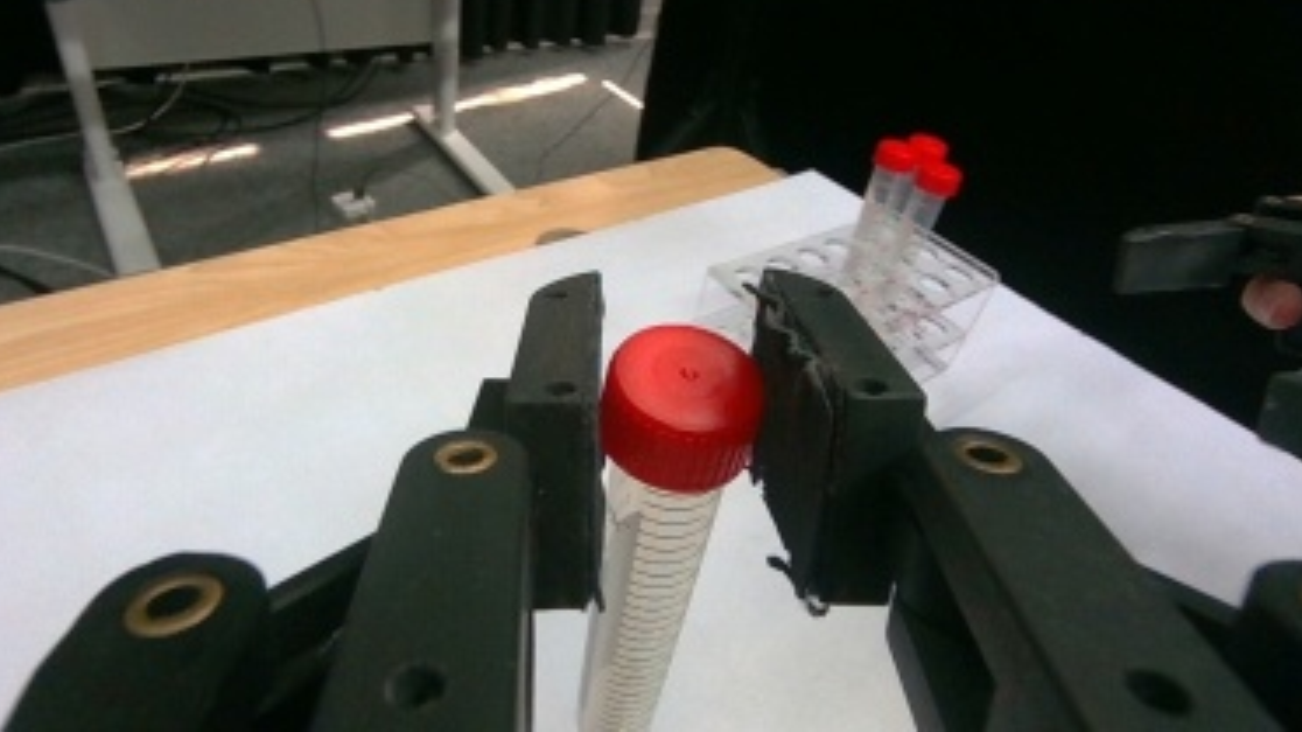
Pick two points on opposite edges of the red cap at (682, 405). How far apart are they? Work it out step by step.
Actual size ≈ 2.0 cm
Endpoints: (682, 327), (682, 492)
Apparent size = 492 - 327 = 165 px
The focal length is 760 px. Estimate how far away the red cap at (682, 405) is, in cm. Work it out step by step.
Distance from the camera = focal length * actual size / apparent size = 760 * 2.0 / 165 = 9.2 cm
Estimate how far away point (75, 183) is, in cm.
157.4
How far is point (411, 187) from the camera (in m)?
1.74
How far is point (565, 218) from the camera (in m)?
0.58
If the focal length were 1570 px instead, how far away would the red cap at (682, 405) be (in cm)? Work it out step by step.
Distance from the camera = focal length * actual size / apparent size = 1570 * 2.0 / 165 = 19.0 cm
